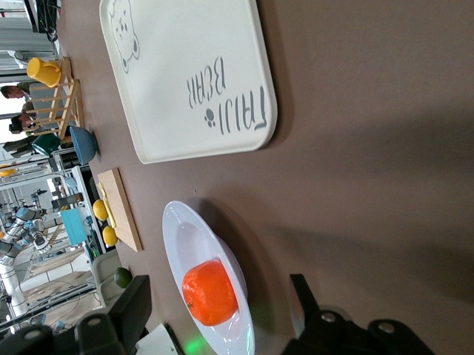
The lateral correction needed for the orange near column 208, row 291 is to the left.
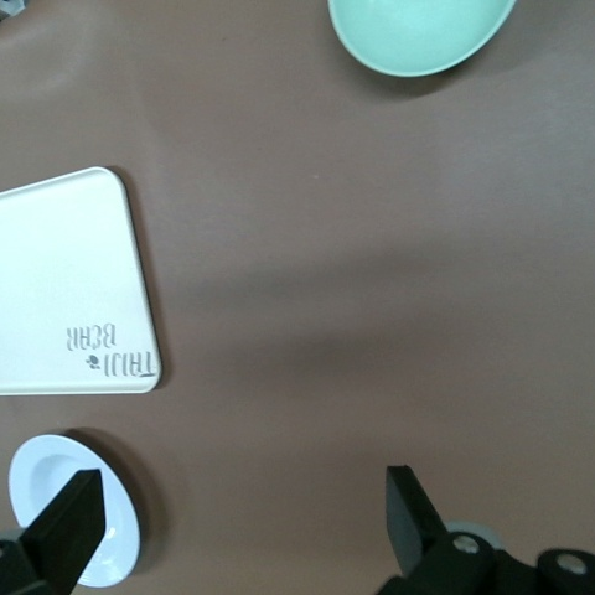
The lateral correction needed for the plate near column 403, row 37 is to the right.
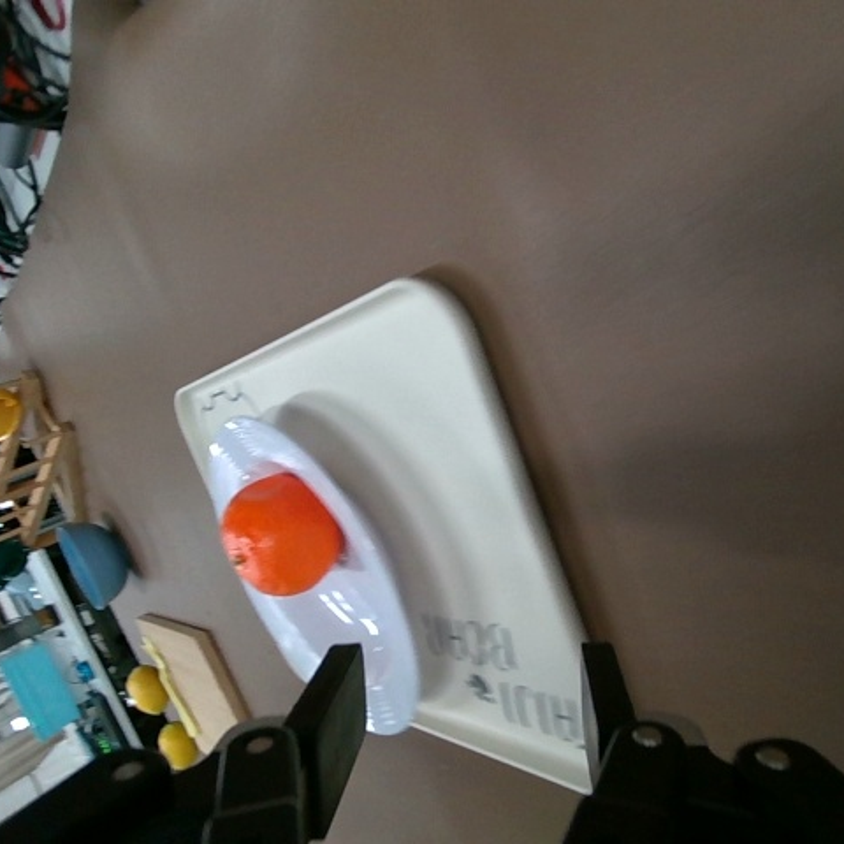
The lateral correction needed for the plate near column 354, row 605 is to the left.
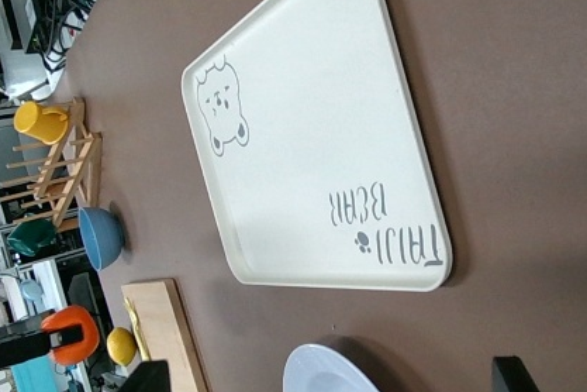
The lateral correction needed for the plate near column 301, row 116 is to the left.
